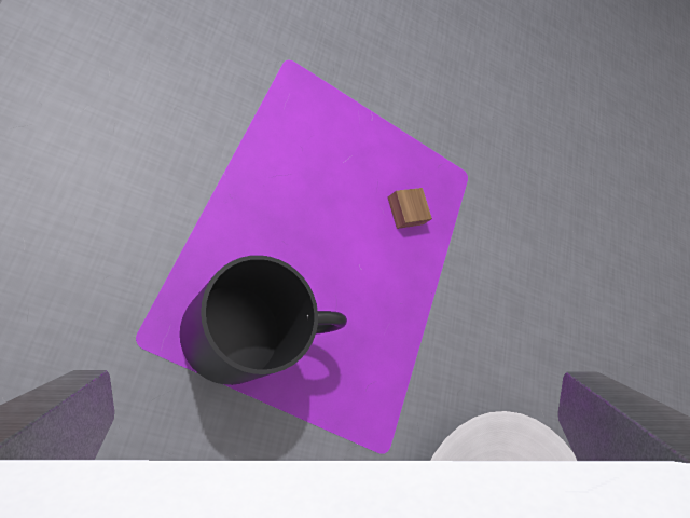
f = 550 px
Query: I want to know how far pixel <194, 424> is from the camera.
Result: approximately 40.6 cm
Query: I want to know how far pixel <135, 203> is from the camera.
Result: approximately 43.3 cm
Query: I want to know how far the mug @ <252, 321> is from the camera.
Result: approximately 44.2 cm
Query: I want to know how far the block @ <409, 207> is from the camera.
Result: approximately 52.5 cm
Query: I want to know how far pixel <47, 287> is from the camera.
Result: approximately 39.0 cm
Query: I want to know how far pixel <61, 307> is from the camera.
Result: approximately 39.0 cm
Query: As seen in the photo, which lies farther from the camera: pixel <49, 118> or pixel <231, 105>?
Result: pixel <231, 105>
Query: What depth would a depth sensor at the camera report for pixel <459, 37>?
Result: approximately 65.3 cm
